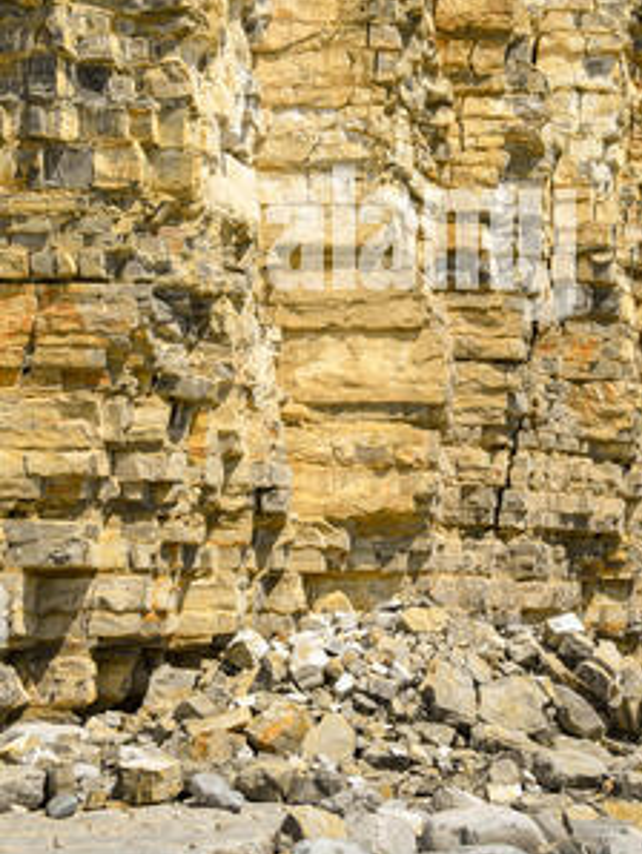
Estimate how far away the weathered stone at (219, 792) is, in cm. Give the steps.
Opposite edges: (187, 790), (245, 801)
True size ≈ 35.3 cm
Size in pixels = √((245 - 187)² + (801 - 790)²) = 59 px
Focal length ≈ 1710 px
Depth = focal length · true size / size in pixels = 1710 · 35.3 / 59 = 1023.1 cm
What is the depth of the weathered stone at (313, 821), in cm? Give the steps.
Opposite edges: (282, 825), (343, 821)
True size ≈ 35.0 cm
Size in pixels = √((343 - 282)² + (825 - 821)²) = 61 px
Depth = focal length · true size / size in pixels = 1710 · 35.0 / 61 = 981.1 cm
